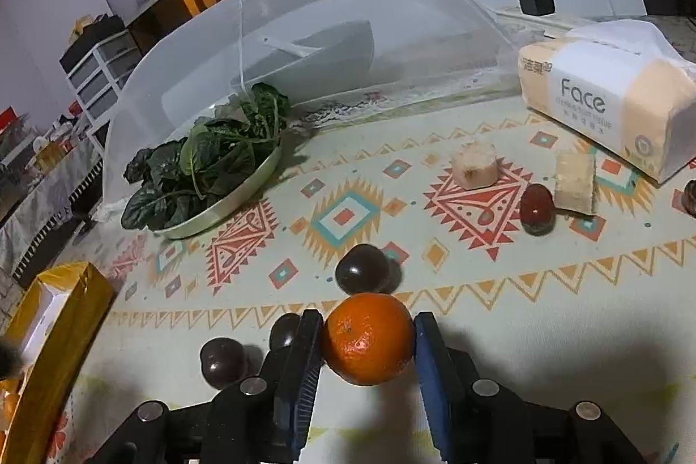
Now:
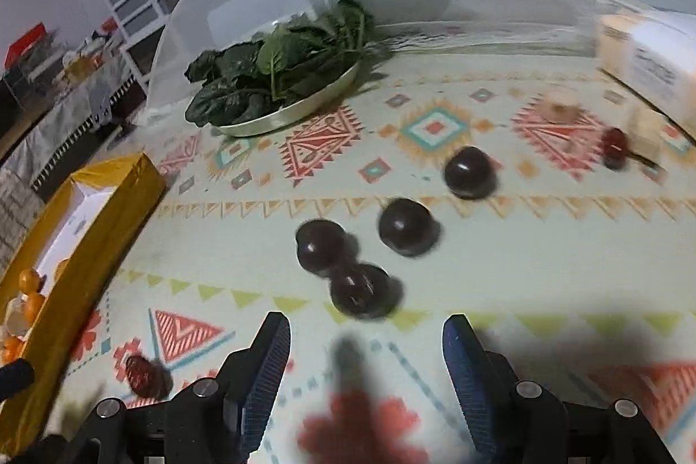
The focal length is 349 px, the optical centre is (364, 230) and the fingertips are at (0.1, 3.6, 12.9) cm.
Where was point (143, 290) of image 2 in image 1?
[98, 396]
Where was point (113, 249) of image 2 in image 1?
[73, 354]
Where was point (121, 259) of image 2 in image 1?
[80, 364]
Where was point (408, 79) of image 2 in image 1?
[326, 160]
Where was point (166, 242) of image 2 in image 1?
[114, 350]
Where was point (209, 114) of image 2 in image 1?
[141, 221]
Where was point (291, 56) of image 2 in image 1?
[204, 157]
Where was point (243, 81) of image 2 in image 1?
[168, 185]
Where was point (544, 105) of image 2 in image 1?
[458, 171]
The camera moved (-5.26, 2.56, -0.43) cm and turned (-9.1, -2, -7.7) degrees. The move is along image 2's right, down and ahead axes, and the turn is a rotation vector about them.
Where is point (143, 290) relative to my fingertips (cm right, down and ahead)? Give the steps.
Same point in image 1: (98, 396)
Lens distortion: too large to triangulate
Depth ≈ 21.8 cm
Right of the camera ≈ -16.4 cm
Down from the camera ≈ 4.4 cm
From the fingertips = (right, down, depth) - fingertips = (-16.4, 4.4, 21.8) - (0.1, 3.6, 12.9) = (-16.5, 0.8, 8.9) cm
Would the fingertips close on that exact spot? no
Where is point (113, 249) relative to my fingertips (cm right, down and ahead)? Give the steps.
Same point in image 1: (73, 354)
Lens distortion: too large to triangulate
Depth ≈ 24.4 cm
Right of the camera ≈ -21.7 cm
Down from the camera ≈ 1.6 cm
From the fingertips = (right, down, depth) - fingertips = (-21.7, 1.6, 24.4) - (0.1, 3.6, 12.9) = (-21.8, -2.0, 11.5) cm
Would the fingertips close on that exact spot? no
